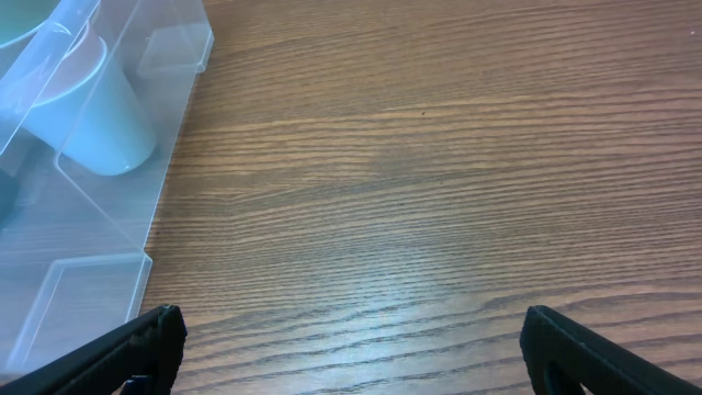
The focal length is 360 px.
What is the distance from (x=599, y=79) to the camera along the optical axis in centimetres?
29.3

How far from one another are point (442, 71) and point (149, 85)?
24.1 cm

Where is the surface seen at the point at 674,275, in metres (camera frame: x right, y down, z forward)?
(0.187, 0.046, 0.202)

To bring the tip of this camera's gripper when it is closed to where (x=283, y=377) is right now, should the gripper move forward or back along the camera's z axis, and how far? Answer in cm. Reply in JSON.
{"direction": "forward", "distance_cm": 10.3}

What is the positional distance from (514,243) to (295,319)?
0.145 m

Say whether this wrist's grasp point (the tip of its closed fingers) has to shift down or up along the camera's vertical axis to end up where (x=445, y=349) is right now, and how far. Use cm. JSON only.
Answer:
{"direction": "down", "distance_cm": 5.0}

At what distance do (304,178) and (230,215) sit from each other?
61 mm

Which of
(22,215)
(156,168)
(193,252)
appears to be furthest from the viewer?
(156,168)

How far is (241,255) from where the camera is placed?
24.3 centimetres

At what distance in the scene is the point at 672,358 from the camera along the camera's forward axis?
18.1 centimetres

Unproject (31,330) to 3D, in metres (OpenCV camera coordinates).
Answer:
(-0.164, 0.070, 0.183)

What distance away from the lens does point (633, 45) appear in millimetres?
310

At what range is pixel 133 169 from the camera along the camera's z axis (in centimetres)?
24.0

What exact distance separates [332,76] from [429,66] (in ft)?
0.295

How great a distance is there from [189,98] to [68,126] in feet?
0.535

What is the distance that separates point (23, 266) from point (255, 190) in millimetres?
139

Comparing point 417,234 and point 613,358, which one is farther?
point 417,234

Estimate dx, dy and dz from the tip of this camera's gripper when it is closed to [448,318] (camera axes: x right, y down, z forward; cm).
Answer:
(5.8, 3.6, 11.0)

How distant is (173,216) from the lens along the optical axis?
0.878 ft

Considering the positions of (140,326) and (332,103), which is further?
(332,103)

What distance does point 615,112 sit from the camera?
27.2cm

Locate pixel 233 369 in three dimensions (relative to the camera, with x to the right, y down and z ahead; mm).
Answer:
(-66, 100, 203)

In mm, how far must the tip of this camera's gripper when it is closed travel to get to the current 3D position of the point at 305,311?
130

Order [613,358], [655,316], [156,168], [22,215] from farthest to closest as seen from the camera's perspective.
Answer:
[156,168], [655,316], [22,215], [613,358]

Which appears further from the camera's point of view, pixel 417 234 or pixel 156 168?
pixel 156 168

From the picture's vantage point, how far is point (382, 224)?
243 mm

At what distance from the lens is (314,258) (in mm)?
235
